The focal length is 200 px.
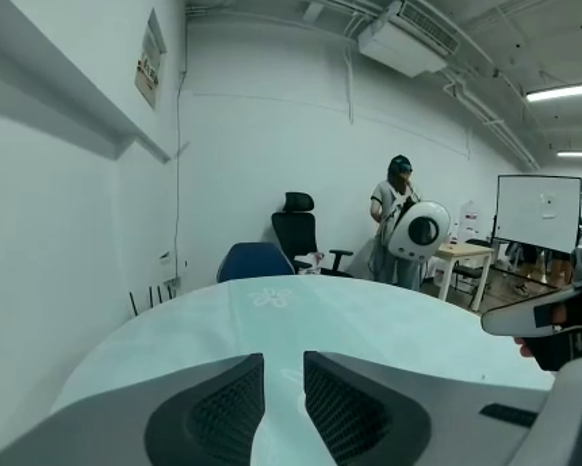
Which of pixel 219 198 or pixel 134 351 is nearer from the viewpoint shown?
pixel 134 351

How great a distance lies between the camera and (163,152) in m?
1.287

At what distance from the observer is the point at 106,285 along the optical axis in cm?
72.0

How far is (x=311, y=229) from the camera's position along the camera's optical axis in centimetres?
193.9

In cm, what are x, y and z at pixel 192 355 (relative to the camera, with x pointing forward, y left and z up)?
(31.0, 18.0, -22.3)

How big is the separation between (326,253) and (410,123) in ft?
6.571

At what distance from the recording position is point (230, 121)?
1658 mm

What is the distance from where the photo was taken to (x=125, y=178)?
91.0cm

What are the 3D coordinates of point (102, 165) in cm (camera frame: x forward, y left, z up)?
(72.3, 86.5, 33.8)

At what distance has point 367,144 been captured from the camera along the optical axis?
212.0cm

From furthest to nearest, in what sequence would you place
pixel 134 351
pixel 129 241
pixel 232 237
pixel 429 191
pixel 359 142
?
pixel 429 191 > pixel 359 142 > pixel 232 237 > pixel 129 241 > pixel 134 351

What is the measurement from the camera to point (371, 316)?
0.489m

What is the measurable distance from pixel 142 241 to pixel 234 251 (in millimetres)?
602

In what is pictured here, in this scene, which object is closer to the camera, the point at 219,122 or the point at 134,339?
the point at 134,339

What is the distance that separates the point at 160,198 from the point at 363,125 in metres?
2.102

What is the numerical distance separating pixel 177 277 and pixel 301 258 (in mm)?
1085

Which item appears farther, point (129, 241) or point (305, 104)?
point (305, 104)

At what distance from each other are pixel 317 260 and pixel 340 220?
0.536 meters

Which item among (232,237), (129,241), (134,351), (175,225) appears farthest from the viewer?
(232,237)

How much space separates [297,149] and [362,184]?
2.612 ft

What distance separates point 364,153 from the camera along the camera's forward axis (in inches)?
83.57

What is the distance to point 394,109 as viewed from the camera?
2.202 meters

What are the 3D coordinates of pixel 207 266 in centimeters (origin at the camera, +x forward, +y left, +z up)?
(173.1, 74.9, -29.1)
